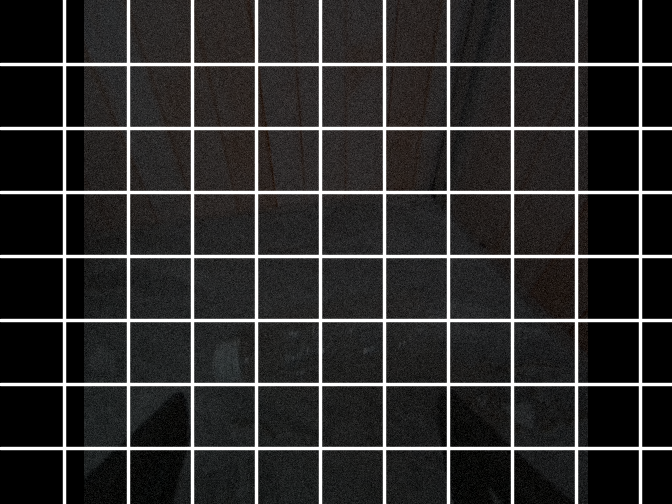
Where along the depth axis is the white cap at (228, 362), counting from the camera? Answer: approximately 8.3 in
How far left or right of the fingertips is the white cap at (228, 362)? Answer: 2.3 in left
